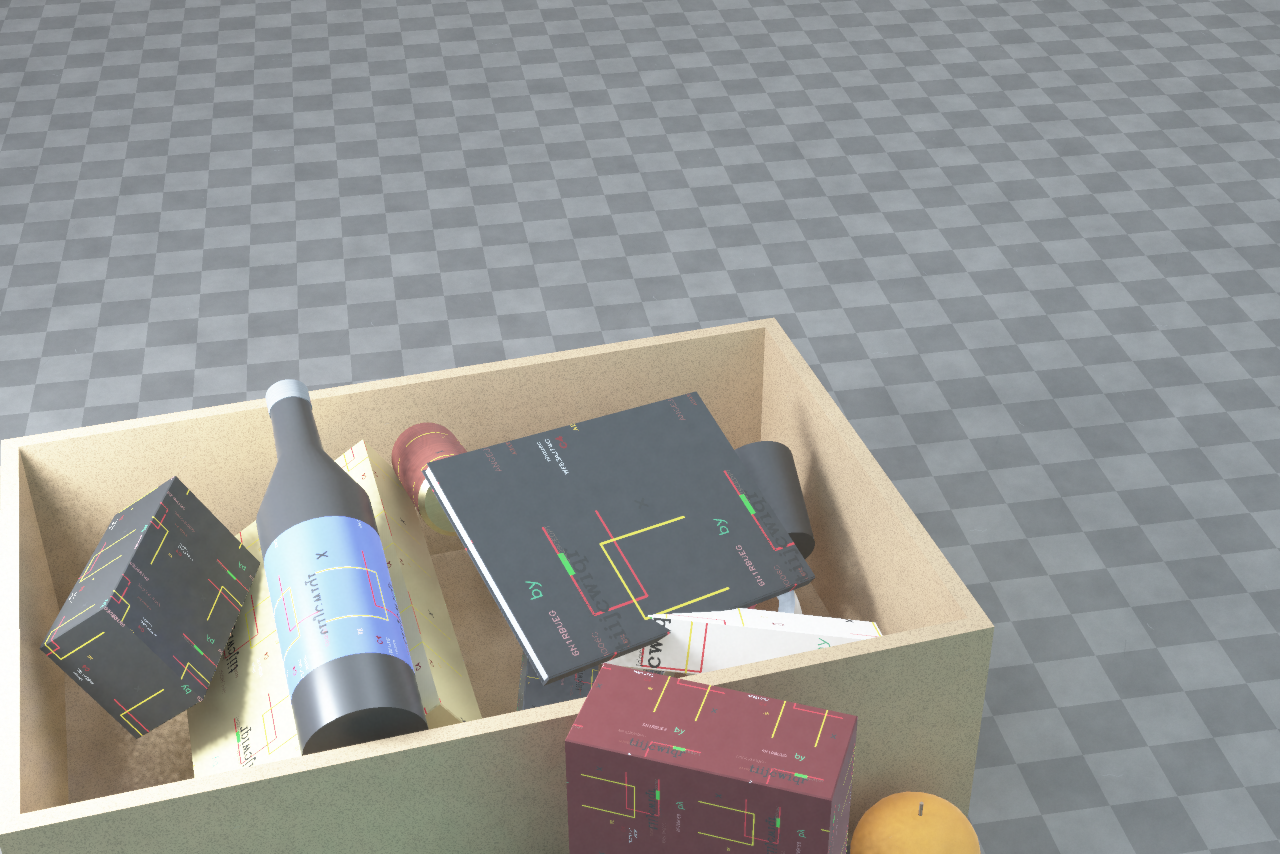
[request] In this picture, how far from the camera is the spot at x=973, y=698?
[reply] 112.9 cm from the camera.
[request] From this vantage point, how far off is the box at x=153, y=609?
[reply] About 114.3 cm.
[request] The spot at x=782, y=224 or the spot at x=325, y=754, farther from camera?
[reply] The spot at x=782, y=224 lies farther out.
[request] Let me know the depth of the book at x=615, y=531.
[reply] 118.4 cm, roughly.
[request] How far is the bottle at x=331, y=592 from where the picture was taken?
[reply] That's 106.7 cm.
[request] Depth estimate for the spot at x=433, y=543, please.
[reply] That's 142.5 cm.
